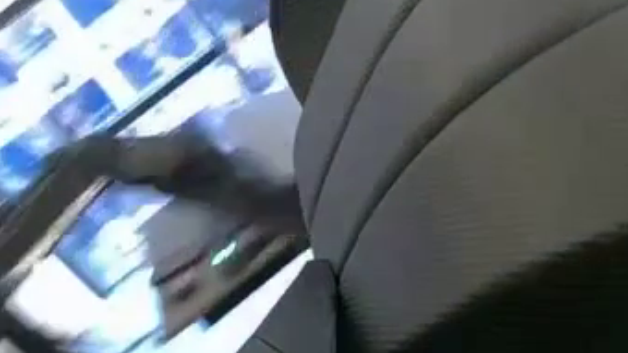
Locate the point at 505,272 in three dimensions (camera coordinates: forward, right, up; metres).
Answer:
(0.067, 0.021, -0.011)

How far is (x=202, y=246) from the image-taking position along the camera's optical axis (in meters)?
1.159

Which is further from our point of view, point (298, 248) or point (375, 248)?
point (298, 248)

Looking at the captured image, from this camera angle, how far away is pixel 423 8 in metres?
0.090

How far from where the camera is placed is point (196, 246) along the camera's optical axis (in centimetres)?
117.4

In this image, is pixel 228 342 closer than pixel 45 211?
No

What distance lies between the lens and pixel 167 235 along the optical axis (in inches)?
50.92

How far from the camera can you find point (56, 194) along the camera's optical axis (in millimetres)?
410

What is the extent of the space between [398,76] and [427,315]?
3.7cm

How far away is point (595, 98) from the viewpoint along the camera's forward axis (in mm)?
68

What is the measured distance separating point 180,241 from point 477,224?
1.205m

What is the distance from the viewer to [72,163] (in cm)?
43.1

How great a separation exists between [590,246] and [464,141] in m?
0.021

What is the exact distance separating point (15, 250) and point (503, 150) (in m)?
0.369

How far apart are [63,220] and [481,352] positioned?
1.269ft

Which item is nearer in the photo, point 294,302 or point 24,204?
point 294,302

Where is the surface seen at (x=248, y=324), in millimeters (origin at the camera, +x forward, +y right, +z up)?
(950, -105, -236)

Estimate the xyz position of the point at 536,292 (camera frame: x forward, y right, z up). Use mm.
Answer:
(66, 24, -13)

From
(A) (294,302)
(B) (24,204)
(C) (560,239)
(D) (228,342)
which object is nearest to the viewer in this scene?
(C) (560,239)

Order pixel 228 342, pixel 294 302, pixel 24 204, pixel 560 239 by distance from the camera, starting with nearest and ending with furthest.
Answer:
pixel 560 239
pixel 294 302
pixel 24 204
pixel 228 342

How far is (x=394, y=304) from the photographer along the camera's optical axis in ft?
0.262

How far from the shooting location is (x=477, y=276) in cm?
7.0

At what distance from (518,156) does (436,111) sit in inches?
0.57
